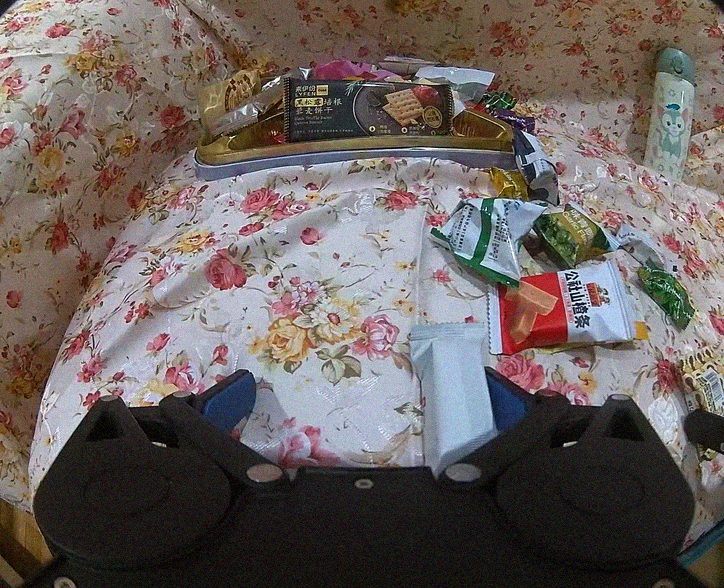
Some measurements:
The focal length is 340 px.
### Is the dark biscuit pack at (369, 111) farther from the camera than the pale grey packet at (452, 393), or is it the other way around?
The dark biscuit pack, it's more distant.

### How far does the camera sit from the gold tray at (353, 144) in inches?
I'd say 9.4 inches.

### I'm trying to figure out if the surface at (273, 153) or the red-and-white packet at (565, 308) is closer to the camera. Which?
the red-and-white packet at (565, 308)

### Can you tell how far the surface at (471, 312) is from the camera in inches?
7.0 inches from the camera.

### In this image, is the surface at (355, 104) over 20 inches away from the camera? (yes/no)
No

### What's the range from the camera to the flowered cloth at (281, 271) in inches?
Its depth is about 7.7 inches.

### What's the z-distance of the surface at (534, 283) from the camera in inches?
It's 6.7 inches away.

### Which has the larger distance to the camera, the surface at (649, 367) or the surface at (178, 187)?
The surface at (178, 187) is further away.

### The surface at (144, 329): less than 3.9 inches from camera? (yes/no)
No

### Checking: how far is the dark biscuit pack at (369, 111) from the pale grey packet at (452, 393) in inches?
8.5 inches or so.

